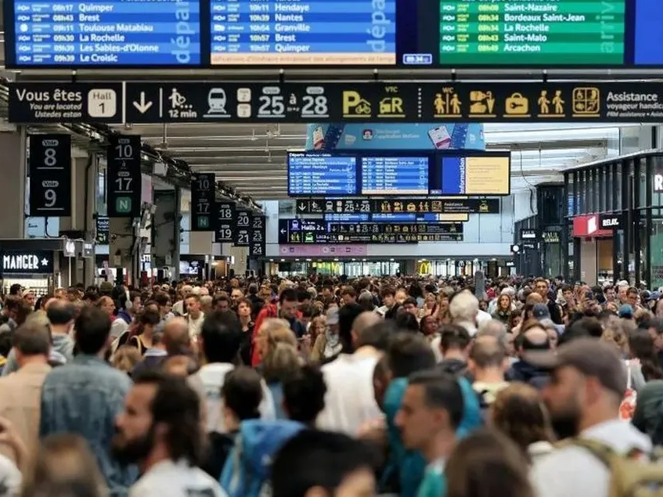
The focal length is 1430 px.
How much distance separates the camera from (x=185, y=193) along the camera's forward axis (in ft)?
199

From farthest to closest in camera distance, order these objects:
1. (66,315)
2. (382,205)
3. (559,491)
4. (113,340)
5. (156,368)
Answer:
(382,205), (113,340), (66,315), (156,368), (559,491)

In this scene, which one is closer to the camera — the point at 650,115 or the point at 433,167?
the point at 650,115

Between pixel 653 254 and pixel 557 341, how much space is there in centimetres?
2853

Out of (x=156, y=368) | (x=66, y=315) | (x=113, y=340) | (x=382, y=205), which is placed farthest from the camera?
(x=382, y=205)

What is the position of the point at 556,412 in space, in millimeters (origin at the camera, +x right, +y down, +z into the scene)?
(763, 559, 4839)

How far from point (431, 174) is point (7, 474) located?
23535 mm

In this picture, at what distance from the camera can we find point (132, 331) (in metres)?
13.1

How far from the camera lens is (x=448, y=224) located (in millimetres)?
53173

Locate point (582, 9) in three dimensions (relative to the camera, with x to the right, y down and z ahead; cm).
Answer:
(248, -236, 1403)

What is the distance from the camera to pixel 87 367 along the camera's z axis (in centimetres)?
675

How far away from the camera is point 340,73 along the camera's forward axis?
632 inches

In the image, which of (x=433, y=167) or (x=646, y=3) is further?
(x=433, y=167)

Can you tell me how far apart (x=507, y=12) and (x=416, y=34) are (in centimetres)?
93

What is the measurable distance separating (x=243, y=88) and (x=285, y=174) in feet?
107

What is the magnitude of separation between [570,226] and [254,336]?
40.3 m

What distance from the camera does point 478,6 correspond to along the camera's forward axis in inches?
553

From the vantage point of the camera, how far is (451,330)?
8454 millimetres

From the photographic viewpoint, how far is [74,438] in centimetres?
391

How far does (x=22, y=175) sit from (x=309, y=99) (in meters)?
15.6

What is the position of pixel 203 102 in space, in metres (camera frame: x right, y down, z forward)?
(-1.33, -1.52, 14.94)

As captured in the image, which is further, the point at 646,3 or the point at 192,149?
the point at 192,149

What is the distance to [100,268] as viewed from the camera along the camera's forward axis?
37.9 meters
